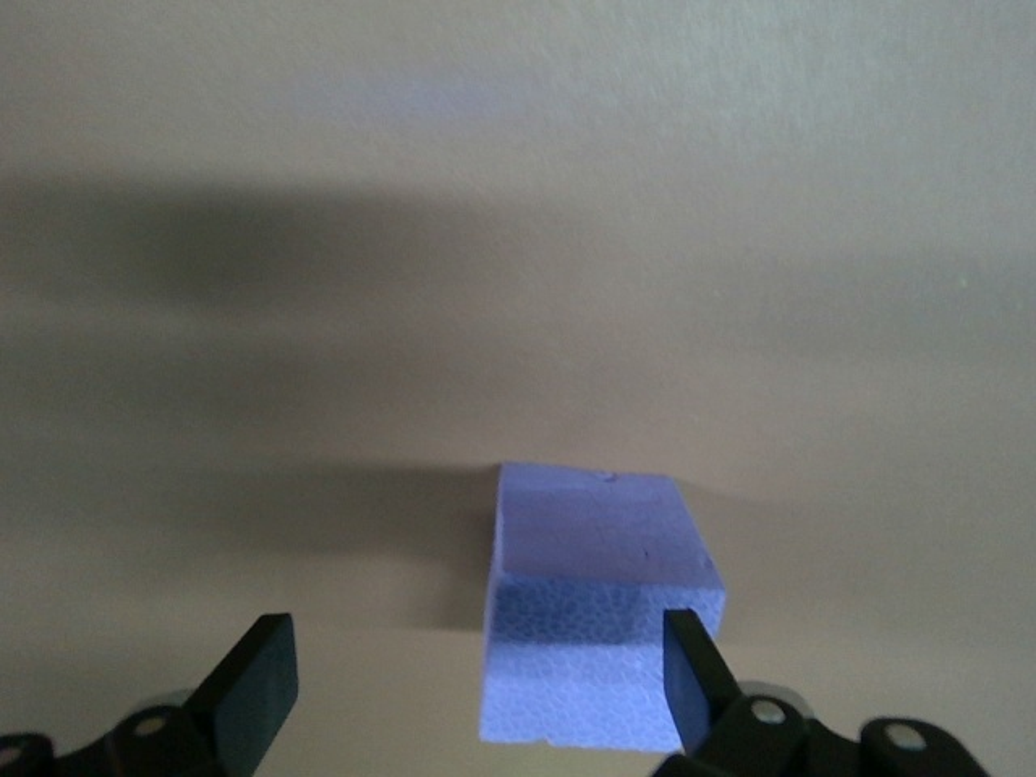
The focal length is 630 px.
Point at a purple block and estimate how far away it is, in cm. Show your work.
Location: (599, 551)
Endpoints: (488, 600), (719, 622)
Span in pixels = √((719 − 488)² + (622 − 600)²) = 232 px
Actual span ≈ 5.9 cm
Depth = focal length × actual span ÷ span in pixels = 630 × 5.9 ÷ 232 = 16.0 cm
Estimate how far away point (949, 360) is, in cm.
19.7
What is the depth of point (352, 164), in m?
0.17
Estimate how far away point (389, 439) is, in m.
0.20
